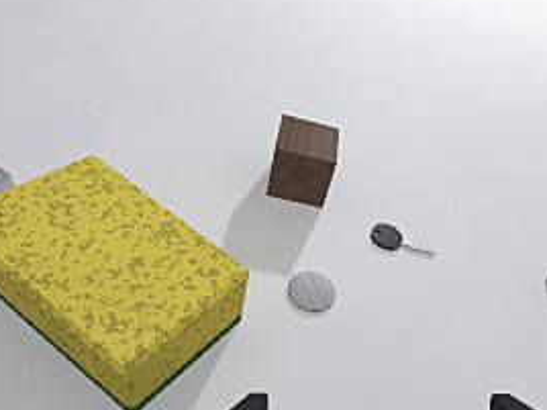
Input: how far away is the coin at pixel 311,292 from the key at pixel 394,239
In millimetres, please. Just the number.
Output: 71
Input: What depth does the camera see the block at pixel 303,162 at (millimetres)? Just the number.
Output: 260
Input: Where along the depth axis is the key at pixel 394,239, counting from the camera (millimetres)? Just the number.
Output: 266
